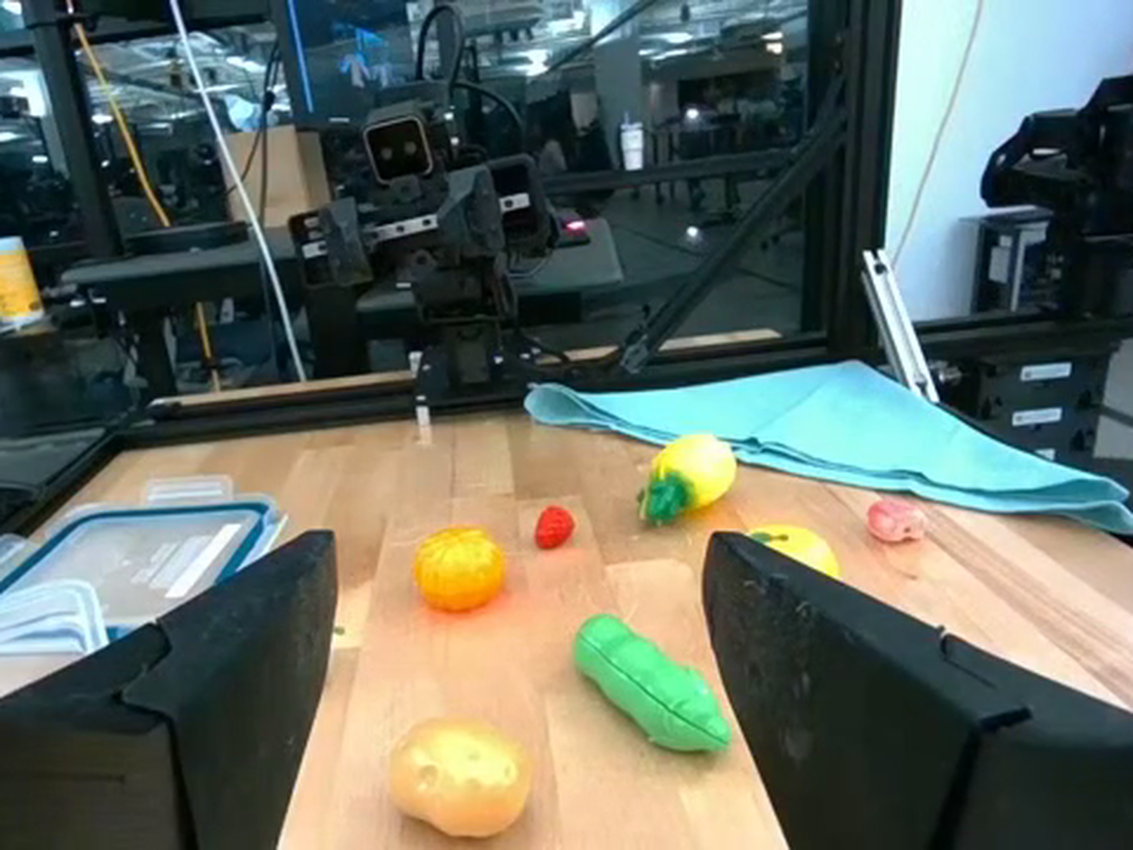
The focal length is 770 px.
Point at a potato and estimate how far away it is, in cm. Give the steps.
Pixel: (461, 768)
Opposite edges: (390, 777), (529, 777)
Apparent size = 529 − 390 = 139 px
Real size ≈ 5.4 cm
Distance = focal length × real size / apparent size = 770 × 5.4 / 139 = 29.9 cm
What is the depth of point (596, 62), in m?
3.37
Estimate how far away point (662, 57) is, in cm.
339.1
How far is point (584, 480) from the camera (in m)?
0.57
